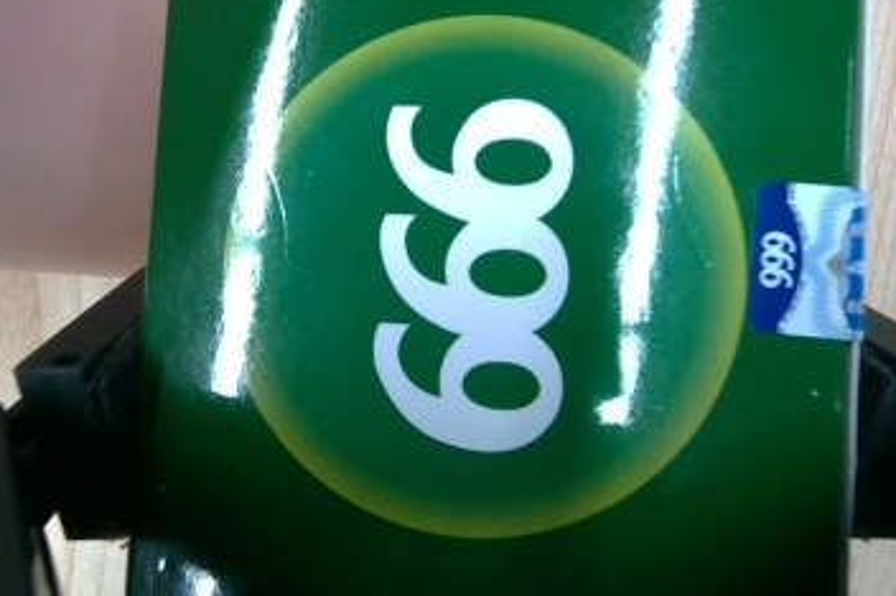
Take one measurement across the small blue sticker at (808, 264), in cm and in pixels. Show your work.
Actual size ~ 1.7 cm
Opposite edges: (805, 335), (813, 185)
Size in pixels = sqrt((813 - 805)**2 + (335 - 185)**2) = 150 px
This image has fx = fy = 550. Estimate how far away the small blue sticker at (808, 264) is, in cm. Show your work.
Distance from the camera = focal length * actual size / size in pixels = 550 * 1.7 / 150 = 6.2 cm
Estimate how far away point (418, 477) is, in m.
0.063
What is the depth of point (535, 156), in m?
0.062
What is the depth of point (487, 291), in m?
0.063
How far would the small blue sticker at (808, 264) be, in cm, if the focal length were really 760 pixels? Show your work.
Distance from the camera = focal length * actual size / size in pixels = 760 * 1.7 / 150 = 8.6 cm
